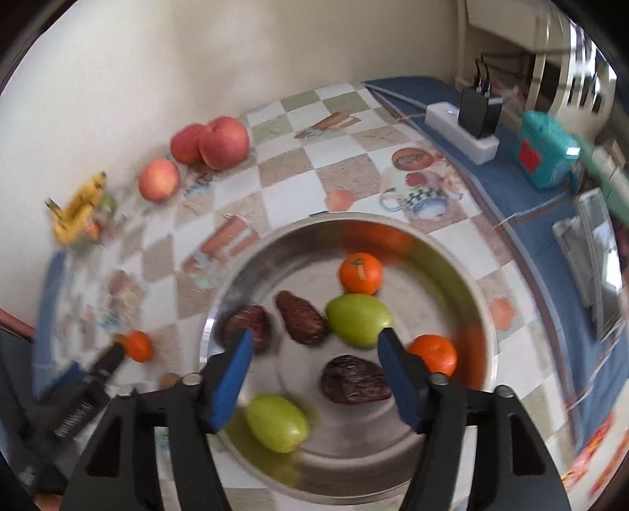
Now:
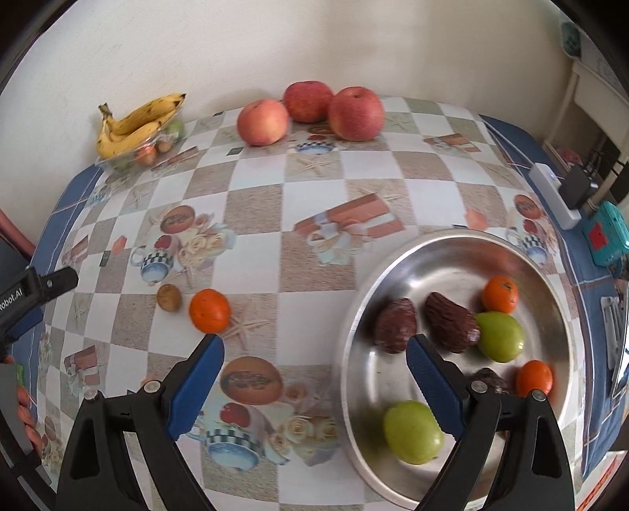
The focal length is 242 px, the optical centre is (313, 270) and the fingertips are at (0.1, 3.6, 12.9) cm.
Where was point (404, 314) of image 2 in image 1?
[242, 320]
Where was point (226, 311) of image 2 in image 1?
[146, 343]
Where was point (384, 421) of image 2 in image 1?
[247, 417]
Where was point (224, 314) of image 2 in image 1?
[145, 345]
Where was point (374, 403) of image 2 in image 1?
[245, 400]
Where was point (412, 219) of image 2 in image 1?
[267, 226]
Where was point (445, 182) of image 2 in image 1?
[303, 174]
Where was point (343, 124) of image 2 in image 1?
[210, 158]
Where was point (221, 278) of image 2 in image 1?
[146, 320]
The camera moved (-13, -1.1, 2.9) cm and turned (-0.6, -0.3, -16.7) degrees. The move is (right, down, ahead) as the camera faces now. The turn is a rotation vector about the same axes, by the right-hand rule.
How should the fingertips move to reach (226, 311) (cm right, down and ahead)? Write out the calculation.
In image 1: (146, 343)
Lens distortion: too large to triangulate
Depth by eye ≈ 18.2 cm
Right of the camera ≈ -6.9 cm
Down from the camera ≈ 3.3 cm
Offset = (right, down, depth) − fingertips = (-6.9, 3.3, 18.2) − (0.1, 3.6, 12.9) = (-7.0, -0.3, 5.3) cm
Is that point where the fingertips would close? no
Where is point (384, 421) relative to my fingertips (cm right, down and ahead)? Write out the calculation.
In image 1: (247, 417)
Lens distortion: too large to triangulate
Depth by eye ≈ 13.5 cm
Right of the camera ≈ 4.8 cm
Down from the camera ≈ 10.3 cm
Offset = (right, down, depth) − fingertips = (4.8, 10.3, 13.5) − (0.1, 3.6, 12.9) = (4.7, 6.7, 0.6) cm
Is that point where the fingertips would close? no
